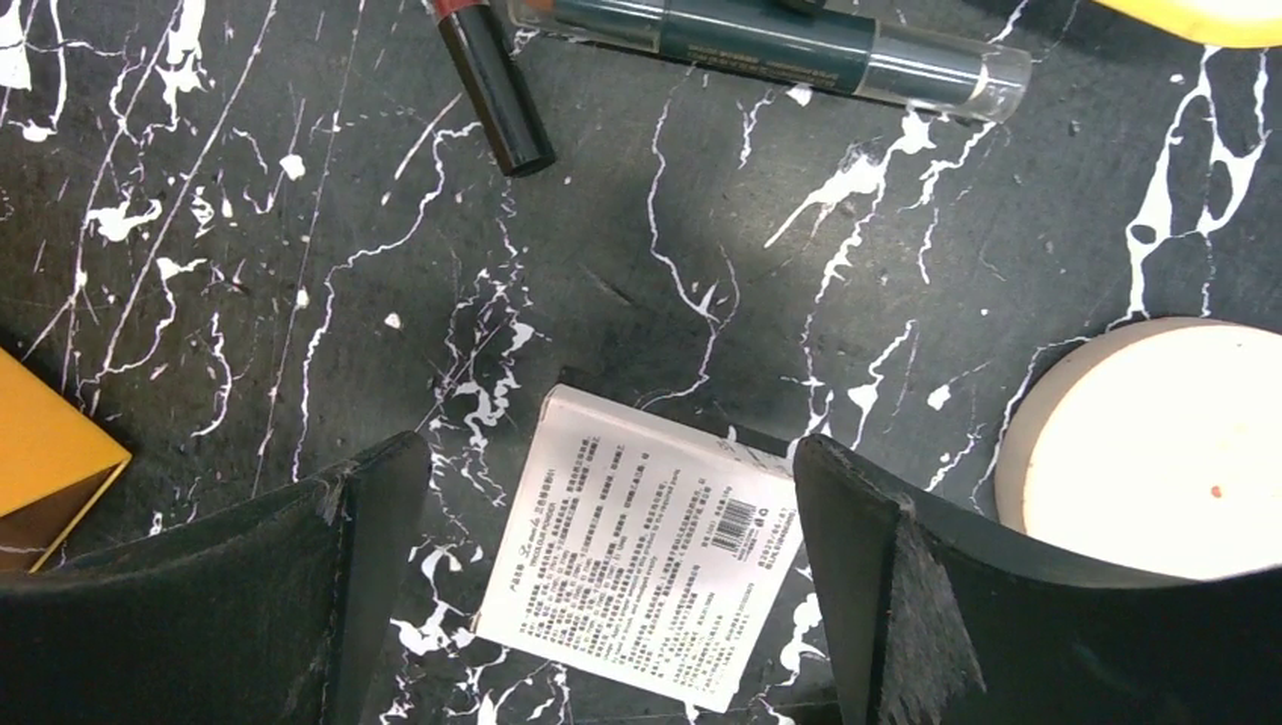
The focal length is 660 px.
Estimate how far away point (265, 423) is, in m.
0.195
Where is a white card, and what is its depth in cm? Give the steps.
Location: (652, 536)
Edges: (513, 508), (778, 593)
Apparent size = sqrt((778 - 513)^2 + (593 - 508)^2) = 278 px
Physical size: about 7.8 cm
Depth = focal length * physical size / apparent size = 660 * 7.8 / 278 = 18.5 cm
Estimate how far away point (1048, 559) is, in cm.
7.5
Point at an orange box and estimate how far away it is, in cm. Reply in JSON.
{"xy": [64, 459], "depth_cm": 17.6}
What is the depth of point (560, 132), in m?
0.171
